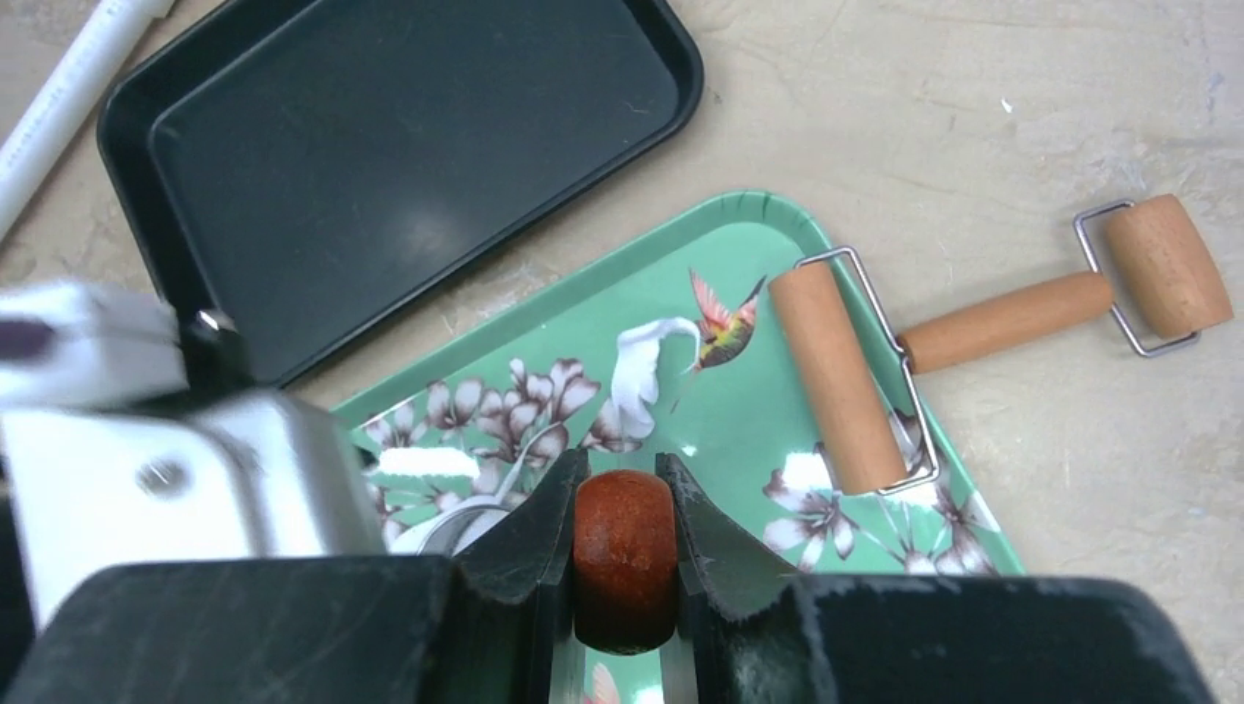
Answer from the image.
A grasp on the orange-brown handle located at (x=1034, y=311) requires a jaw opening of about 0.022 metres.
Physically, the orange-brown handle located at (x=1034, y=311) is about 0.094 metres in length.
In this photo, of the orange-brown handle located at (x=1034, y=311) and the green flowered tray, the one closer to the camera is the orange-brown handle.
